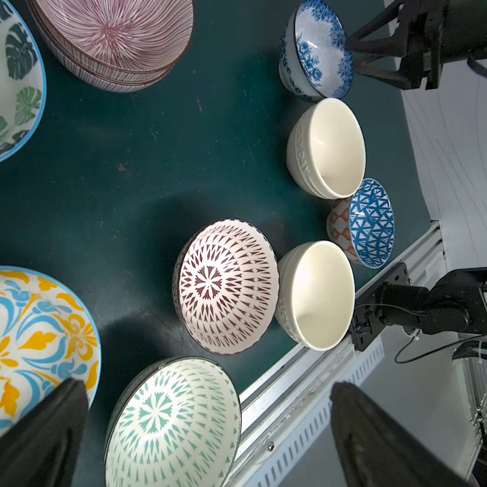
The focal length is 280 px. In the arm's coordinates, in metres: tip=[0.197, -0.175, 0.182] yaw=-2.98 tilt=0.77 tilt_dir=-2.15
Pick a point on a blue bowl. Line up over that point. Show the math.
Blue bowl: at (316, 62)
Where the gripper would land: (99, 316)
Gap right in the image: about 0.246 m
Gap up in the image: about 0.280 m
Image right, in the arm's axes = (cos(yaw), sin(yaw)) = (cos(-2.98), sin(-2.98)) = (-0.987, -0.161)
Image up, in the arm's axes = (-sin(yaw), cos(yaw)) = (0.161, -0.987)
Move = gap right * image right + gap up * image up = 0.246 * (-0.987, -0.161) + 0.280 * (0.161, -0.987) = (-0.198, -0.316) m
Target = tip + move = (0.197, -0.175) + (-0.198, -0.316) = (-0.001, -0.491) m
Length of the move = sqrt((-0.198)^2 + (-0.316)^2) = 0.373 m
Lined up before the move (within 0.02 m)? 0.373 >= 0.02, so no
